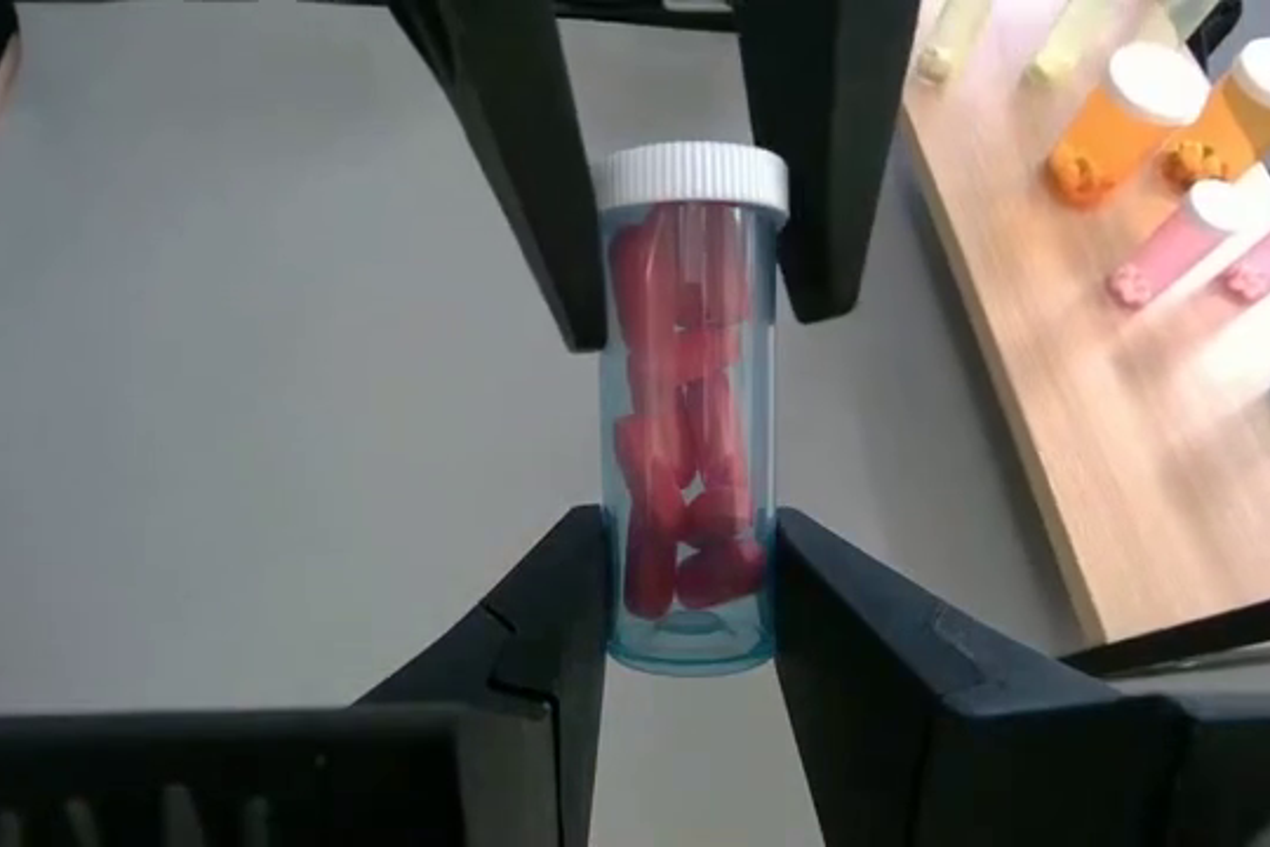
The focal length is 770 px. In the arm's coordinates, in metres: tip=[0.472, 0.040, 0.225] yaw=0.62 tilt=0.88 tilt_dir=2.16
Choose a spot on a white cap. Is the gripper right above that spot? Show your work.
White cap: pixel (673, 172)
Where the gripper would land: (705, 549)
Gap right in the image ~ -0.007 m
Gap up in the image ~ 0.030 m
Image right, in the arm's axes = (cos(yaw), sin(yaw)) = (cos(0.62), sin(0.62)) = (0.814, 0.581)
Image up, in the arm's axes = (-sin(yaw), cos(yaw)) = (-0.581, 0.814)
Move = gap right * image right + gap up * image up = -0.007 * (0.814, 0.581) + 0.030 * (-0.581, 0.814) = (-0.023, 0.020) m
Goal = tip + move = (0.472, 0.040) + (-0.023, 0.020) = (0.449, 0.060) m
Distance to move = sqrt((-0.023)**2 + 0.020**2) = 0.030 m
Lined up (within 0.02 m)? 0.030 >= 0.02, so no
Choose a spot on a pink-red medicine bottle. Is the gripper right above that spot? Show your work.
Pink-red medicine bottle: pixel (1207, 219)
Where the gripper would land: (705, 549)
Gap right in the image ~ 0.234 m
Gap up in the image ~ 0.190 m
Image right, in the arm's axes = (cos(yaw), sin(yaw)) = (cos(0.62), sin(0.62)) = (0.814, 0.581)
Image up, in the arm's axes = (-sin(yaw), cos(yaw)) = (-0.581, 0.814)
Move = gap right * image right + gap up * image up = 0.234 * (0.814, 0.581) + 0.190 * (-0.581, 0.814) = (0.080, 0.291) m
Goal = tip + move = (0.472, 0.040) + (0.080, 0.291) = (0.552, 0.331) m
Distance to move = sqrt(0.080**2 + 0.291**2) = 0.302 m
Lined up (within 0.02 m)? 0.302 >= 0.02, so no
